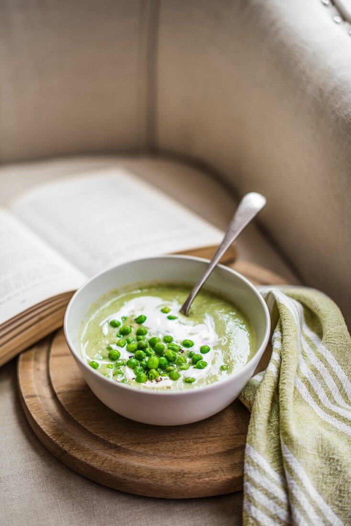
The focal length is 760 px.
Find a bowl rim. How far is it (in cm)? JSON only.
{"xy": [169, 391], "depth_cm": 53.3}
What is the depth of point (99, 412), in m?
0.593
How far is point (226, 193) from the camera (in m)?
0.925
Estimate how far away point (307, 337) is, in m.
0.642
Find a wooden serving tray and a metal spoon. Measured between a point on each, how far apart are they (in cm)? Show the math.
Wooden serving tray: pixel (125, 437), depth ≈ 57.3 cm
Metal spoon: pixel (229, 238), depth ≈ 67.5 cm
Gap across the image ≈ 17.5 cm
Depth gap = 67.5 - 57.3 = 10.2 cm
Distance = √(gap across the image² + depth gap²) = √(17.5² + 10.2²) = 20.3 cm
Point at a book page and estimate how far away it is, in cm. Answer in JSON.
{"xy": [111, 220], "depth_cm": 80.0}
